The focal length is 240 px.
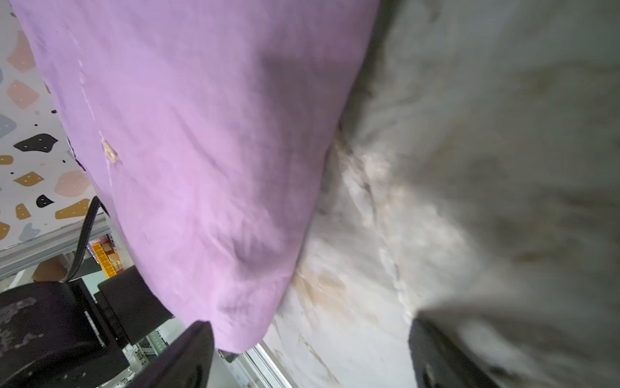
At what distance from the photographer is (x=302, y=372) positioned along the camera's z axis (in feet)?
0.59

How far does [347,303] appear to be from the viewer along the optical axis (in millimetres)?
118

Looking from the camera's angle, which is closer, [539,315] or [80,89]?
[539,315]

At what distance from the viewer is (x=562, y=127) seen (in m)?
0.05

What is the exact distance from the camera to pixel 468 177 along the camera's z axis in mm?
66

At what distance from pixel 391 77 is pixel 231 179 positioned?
0.06 metres

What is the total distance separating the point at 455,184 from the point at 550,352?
52 millimetres

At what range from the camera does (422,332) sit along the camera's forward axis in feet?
0.29

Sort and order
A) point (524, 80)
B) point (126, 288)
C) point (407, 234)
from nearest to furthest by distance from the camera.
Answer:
point (524, 80) → point (407, 234) → point (126, 288)

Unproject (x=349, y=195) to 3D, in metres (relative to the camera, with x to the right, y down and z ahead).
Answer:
(0.015, 0.000, 0.093)

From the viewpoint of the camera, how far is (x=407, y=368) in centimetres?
10.8

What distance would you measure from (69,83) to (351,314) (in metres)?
0.21

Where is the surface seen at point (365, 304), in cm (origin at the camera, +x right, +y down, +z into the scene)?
(2.5, 4.7, 11.0)

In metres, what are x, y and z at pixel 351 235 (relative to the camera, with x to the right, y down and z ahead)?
(0.017, 0.016, 0.100)

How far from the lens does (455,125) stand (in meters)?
0.06

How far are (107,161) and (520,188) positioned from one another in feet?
0.71

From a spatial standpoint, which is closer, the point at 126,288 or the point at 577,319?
the point at 577,319

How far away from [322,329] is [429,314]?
0.07 m

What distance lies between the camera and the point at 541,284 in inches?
2.51

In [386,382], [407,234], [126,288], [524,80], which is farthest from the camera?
[126,288]

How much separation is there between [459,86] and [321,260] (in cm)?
8.6

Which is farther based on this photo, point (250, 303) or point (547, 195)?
point (250, 303)

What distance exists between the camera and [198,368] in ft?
0.28
